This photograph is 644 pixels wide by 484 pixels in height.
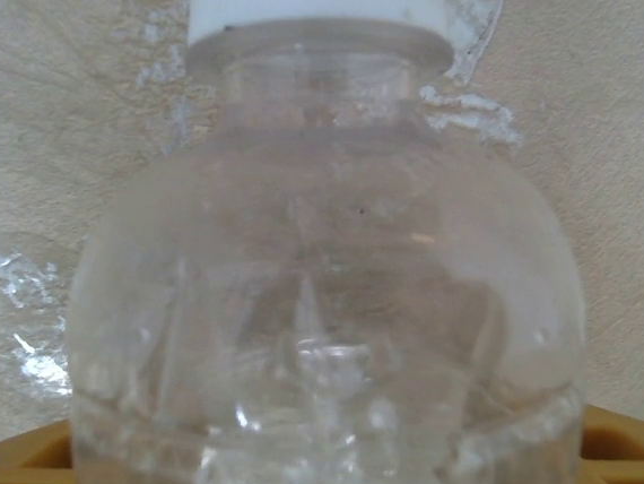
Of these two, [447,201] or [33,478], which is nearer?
[33,478]

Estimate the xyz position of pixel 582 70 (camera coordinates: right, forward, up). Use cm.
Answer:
(5.5, 9.2, 3.6)

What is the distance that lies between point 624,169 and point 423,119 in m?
0.05

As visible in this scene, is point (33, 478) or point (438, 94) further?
point (438, 94)

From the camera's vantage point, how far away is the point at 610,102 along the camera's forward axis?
0.09 m

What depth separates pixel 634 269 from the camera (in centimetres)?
10.2

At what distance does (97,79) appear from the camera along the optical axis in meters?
0.08

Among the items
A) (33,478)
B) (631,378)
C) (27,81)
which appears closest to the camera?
(33,478)

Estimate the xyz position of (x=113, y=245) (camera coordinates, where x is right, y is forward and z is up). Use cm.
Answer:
(-3.9, 8.2, -0.1)

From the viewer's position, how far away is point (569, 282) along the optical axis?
0.10 metres

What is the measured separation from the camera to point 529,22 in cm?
8.9

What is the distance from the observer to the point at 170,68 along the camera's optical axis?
83 millimetres

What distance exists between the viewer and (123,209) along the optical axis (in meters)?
0.08

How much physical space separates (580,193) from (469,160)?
0.093 ft

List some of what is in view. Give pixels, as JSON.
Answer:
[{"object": "clear bottle", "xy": [323, 312]}]

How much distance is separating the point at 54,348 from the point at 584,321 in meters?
0.12

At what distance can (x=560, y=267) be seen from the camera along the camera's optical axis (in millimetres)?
99

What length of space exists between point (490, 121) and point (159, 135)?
0.220 ft
